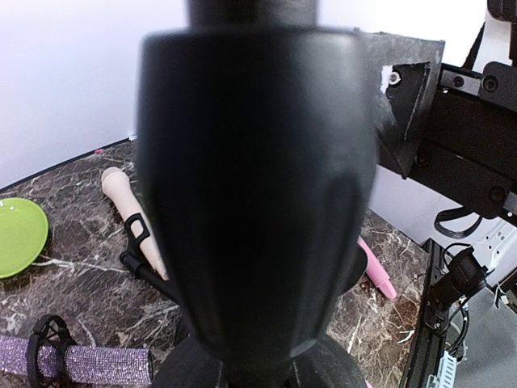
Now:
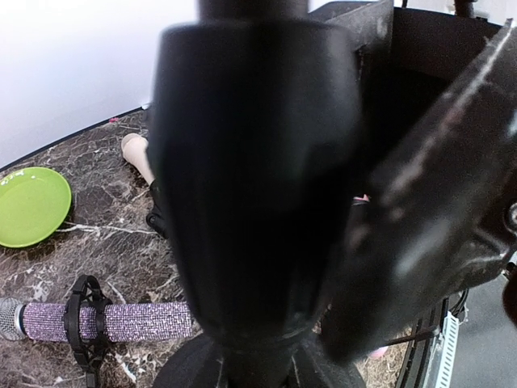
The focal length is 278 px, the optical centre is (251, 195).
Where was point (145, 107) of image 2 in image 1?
[131, 139]
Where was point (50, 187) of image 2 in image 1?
[29, 220]
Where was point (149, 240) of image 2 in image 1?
[123, 279]
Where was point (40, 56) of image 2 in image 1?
[23, 86]
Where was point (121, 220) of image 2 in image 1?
[96, 257]
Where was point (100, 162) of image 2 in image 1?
[81, 195]
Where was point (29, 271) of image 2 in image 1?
[4, 302]
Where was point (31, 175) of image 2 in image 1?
[10, 207]
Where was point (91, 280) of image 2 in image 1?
[57, 320]
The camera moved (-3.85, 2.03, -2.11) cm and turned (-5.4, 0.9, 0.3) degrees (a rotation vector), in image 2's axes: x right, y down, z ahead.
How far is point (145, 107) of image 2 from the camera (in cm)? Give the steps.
Match in image 1: (131, 139)
Lens distortion: too large to triangulate
Depth by eye: about 59.9 cm
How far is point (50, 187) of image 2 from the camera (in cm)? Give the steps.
Match in image 1: (29, 220)
Lens distortion: too large to triangulate
Depth by eye: about 34.9 cm
